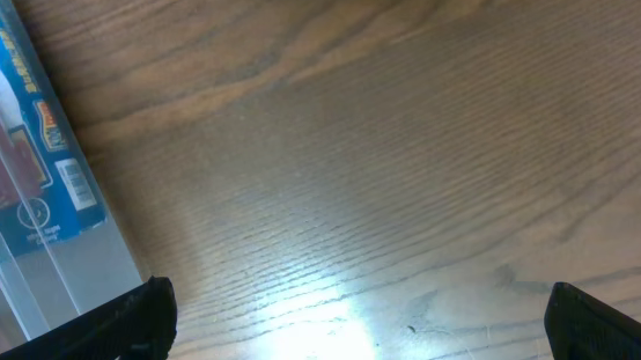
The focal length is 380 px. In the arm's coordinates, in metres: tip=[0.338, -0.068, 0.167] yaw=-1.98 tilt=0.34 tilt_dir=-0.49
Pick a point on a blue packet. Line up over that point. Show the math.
Blue packet: at (41, 167)
Going straight down, the gripper lands at: (354, 197)
Gap right in the image ≈ -0.199 m
Gap up in the image ≈ 0.024 m
Image right, in the arm's axes = (cos(yaw), sin(yaw)) = (cos(-1.98), sin(-1.98)) = (-0.398, -0.917)
Image up, in the arm's axes = (-sin(yaw), cos(yaw)) = (0.917, -0.398)
Move = gap right · image right + gap up · image up = -0.199 · (-0.398, -0.917) + 0.024 · (0.917, -0.398) = (0.101, 0.173) m
New position = tip + move = (0.338, -0.068) + (0.101, 0.173) = (0.439, 0.105) m
Length of the move = √(0.101² + 0.173²) = 0.200 m
Lined up before the move (within 0.02 m)? 0.200 ≥ 0.02, so no
